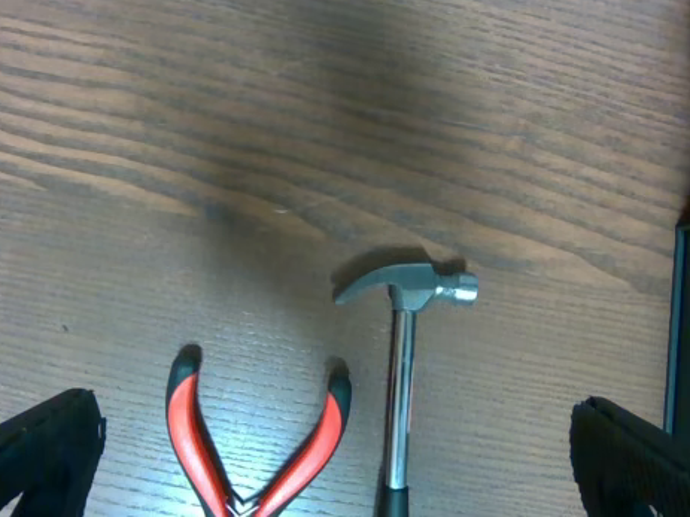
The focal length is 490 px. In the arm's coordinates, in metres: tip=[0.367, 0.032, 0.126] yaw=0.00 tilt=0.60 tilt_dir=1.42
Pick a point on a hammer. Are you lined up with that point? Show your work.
Hammer: pixel (416, 283)
Spot straight below the gripper: (304, 359)
Error right in the image ≈ 0.051 m
Error up in the image ≈ 0.036 m
Image right, in the arm's axes = (cos(yaw), sin(yaw)) = (cos(0.00), sin(0.00)) = (1.000, 0.000)
Image up, in the arm's axes = (-sin(yaw), cos(yaw)) = (0.000, 1.000)
Move = error right * image right + error up * image up = 0.051 * (1.000, 0.000) + 0.036 * (0.000, 1.000) = (0.051, 0.036) m
New position = tip + move = (0.367, 0.032) + (0.051, 0.036) = (0.418, 0.068) m
Length of the move = sqrt(0.051^2 + 0.036^2) = 0.062 m
Lined up (within 0.02 m)? 0.062 >= 0.02, so no
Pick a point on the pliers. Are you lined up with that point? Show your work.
Pliers: pixel (197, 456)
Spot straight below the gripper: (304, 359)
Error right in the image ≈ -0.047 m
Error up in the image ≈ -0.041 m
Image right, in the arm's axes = (cos(yaw), sin(yaw)) = (cos(0.00), sin(0.00)) = (1.000, 0.000)
Image up, in the arm's axes = (-sin(yaw), cos(yaw)) = (0.000, 1.000)
Move = error right * image right + error up * image up = -0.047 * (1.000, 0.000) + (-0.041) * (0.000, 1.000) = (-0.047, -0.041) m
New position = tip + move = (0.367, 0.032) + (-0.047, -0.041) = (0.320, -0.009) m
Length of the move = sqrt((-0.047)^2 + (-0.041)^2) = 0.062 m
Lined up (within 0.02 m)? 0.062 >= 0.02, so no
